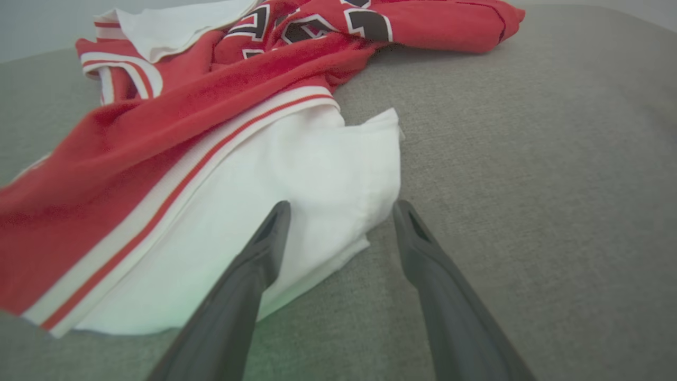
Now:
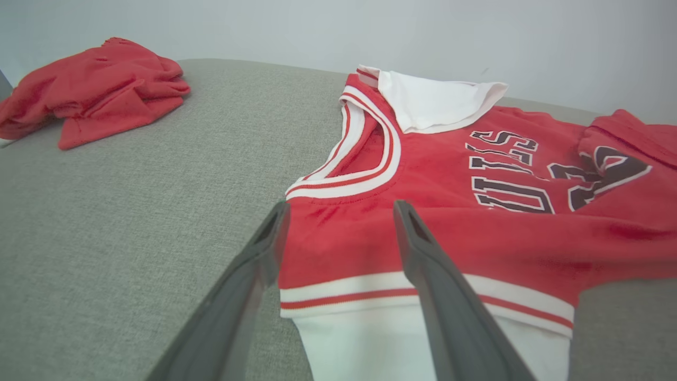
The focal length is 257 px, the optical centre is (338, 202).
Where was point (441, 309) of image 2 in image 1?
on the gripper
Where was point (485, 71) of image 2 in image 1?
out of view
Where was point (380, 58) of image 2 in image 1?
out of view
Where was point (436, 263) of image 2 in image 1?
on the gripper
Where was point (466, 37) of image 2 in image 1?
out of view
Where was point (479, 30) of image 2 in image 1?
out of view
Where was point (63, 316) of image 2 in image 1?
out of view
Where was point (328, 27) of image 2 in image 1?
out of view
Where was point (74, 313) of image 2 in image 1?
out of view
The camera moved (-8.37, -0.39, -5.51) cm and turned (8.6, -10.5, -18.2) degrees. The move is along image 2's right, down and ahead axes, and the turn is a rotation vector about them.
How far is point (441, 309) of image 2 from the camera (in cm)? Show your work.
Match in image 1: it moves with the camera, so can't triangulate
Estimated depth: about 6.9 cm
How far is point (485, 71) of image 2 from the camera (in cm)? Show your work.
Match in image 1: out of view, so can't triangulate
Estimated depth: about 55.1 cm
